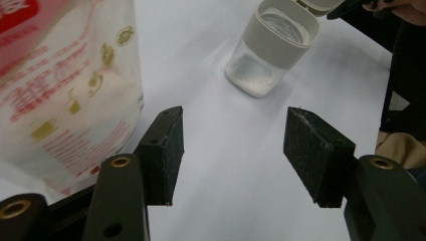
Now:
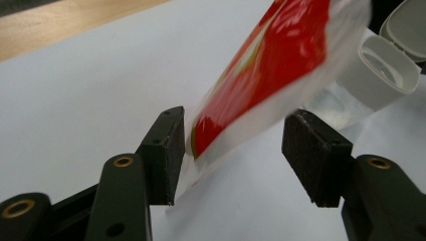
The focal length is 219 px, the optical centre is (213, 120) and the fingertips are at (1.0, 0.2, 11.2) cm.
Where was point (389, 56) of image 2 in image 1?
[294, 14]
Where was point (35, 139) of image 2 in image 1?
out of view
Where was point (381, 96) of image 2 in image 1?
[289, 56]
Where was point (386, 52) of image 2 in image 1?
[291, 10]
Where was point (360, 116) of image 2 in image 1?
[279, 76]
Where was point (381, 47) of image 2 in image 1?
[285, 5]
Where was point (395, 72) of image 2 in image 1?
[301, 28]
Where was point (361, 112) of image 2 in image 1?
[277, 74]
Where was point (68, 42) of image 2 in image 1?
out of view
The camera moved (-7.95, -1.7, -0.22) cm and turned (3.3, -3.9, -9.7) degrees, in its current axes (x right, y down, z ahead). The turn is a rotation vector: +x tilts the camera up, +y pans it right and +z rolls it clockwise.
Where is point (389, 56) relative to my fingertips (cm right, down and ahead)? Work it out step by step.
Match in image 1: (294, 14)
Lens distortion: small
Without the rotation = (294, 14) rotated by (-3.3, 3.9, 9.7) degrees = (325, 43)
Parallax in x = 325 - 389 = -64 px
Pixels from centre = 325 - 213 = 112 px
Depth = (focal length · move right - pixels from centre · move ahead) / parallax = (219 · (-7.95) - 112 · (-0.22)) / (-64) = (-1741.05 - (-24.64)) / (-64) = -1716.41 / (-64) = 26.8 cm
Right of the camera ≈ 21.8 cm
Down from the camera ≈ -8.0 cm
From the fingertips = (right, down, depth) - fingertips = (21.8, -8.0, 26.8) - (1.0, 0.2, 11.2) = (20.8, -8.2, 15.6) cm
Would the fingertips close on that exact spot? no
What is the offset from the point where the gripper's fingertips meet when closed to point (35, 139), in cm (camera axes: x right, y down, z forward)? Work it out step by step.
Match in image 1: out of view, so can't triangulate
Depth ≈ 19.7 cm
Right of the camera ≈ -16.2 cm
Down from the camera ≈ 1.7 cm
From the fingertips = (right, down, depth) - fingertips = (-16.2, 1.7, 19.7) - (1.0, 0.2, 11.2) = (-17.2, 1.5, 8.5) cm
Would the fingertips close on that exact spot? no
